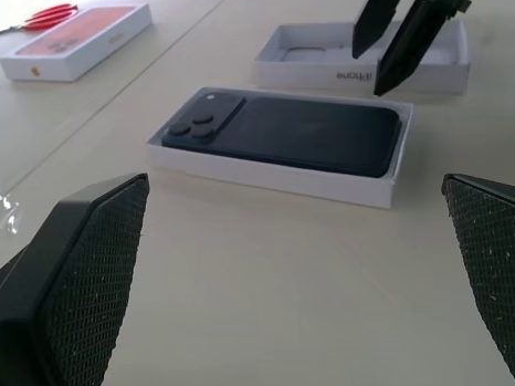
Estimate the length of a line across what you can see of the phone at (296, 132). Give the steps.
Physical span ≈ 15.7 cm
Edges: (177, 118), (395, 144)
Span in pixels = sqrt((395 - 177)^2 + (144 - 118)^2) = 220 px
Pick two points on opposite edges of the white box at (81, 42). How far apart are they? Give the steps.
Physical span ≈ 18.4 cm
Edges: (18, 80), (146, 4)
Span in pixels = sqrt((146 - 18)^2 + (80 - 4)^2) = 149 px
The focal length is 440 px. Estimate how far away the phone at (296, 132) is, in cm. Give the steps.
Depth = focal length * physical span / span in pixels = 440 * 15.7 / 220 = 31.4 cm
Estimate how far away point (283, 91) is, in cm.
39.5
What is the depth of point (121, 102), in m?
0.409
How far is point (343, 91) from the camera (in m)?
0.374
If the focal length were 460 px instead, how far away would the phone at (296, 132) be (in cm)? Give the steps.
Depth = focal length * physical span / span in pixels = 460 * 15.7 / 220 = 32.8 cm
